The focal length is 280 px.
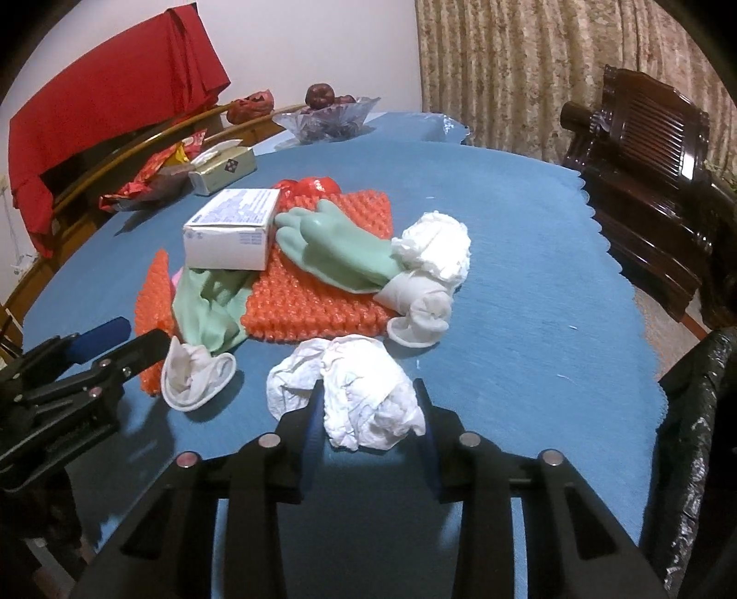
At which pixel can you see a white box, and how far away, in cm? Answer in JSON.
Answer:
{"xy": [230, 230], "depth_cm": 15.2}

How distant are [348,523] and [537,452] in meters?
0.092

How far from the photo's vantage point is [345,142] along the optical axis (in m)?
0.497

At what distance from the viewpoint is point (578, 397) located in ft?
0.386

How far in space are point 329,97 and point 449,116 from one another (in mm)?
1973

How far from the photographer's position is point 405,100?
1901 mm

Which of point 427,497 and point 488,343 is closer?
point 427,497

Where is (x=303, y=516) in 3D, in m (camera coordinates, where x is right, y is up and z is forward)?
(-0.029, -0.090, 0.100)

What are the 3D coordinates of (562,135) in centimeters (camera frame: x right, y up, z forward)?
(133.0, 122.2, 130.1)

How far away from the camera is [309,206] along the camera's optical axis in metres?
0.223

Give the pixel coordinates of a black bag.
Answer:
(696, 442)

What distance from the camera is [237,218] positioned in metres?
0.160

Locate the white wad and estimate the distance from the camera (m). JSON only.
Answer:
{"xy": [437, 249], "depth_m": 0.145}

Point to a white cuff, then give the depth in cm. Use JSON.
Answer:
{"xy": [193, 372], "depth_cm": 12.9}

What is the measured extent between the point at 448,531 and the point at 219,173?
0.575 meters

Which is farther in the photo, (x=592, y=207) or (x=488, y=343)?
(x=592, y=207)

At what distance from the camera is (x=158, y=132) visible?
0.844 m

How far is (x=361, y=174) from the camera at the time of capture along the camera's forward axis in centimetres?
36.0

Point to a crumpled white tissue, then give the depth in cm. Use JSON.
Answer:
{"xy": [354, 391], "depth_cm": 10.6}

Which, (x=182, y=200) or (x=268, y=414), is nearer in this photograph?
(x=268, y=414)

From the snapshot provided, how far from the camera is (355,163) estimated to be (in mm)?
396

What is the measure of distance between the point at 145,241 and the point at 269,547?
1.672 feet
